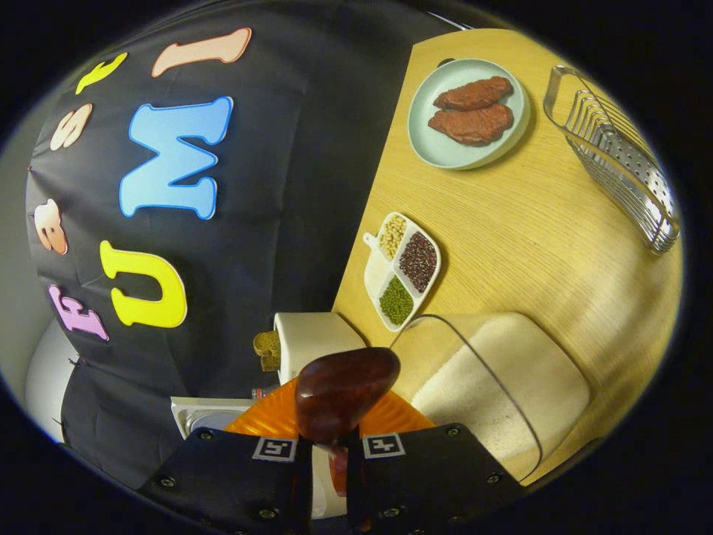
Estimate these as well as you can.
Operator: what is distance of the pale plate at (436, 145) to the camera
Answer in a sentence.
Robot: It's 26.5cm away.
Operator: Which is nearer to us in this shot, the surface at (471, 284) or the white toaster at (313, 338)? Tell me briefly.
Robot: the surface at (471, 284)
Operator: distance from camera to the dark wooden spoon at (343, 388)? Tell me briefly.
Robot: Approximately 6.5cm.
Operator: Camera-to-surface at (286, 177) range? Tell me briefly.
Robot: Approximately 48.3cm.
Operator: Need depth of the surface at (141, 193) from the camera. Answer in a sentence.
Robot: It's 38.5cm away.
